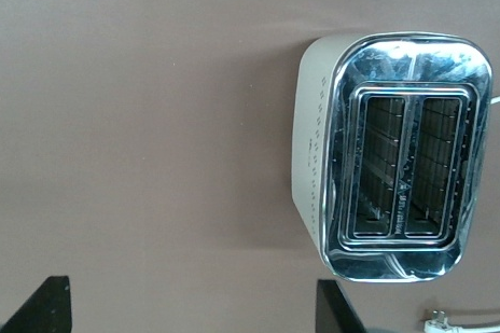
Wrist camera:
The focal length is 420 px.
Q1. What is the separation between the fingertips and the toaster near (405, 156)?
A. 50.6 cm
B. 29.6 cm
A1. B.

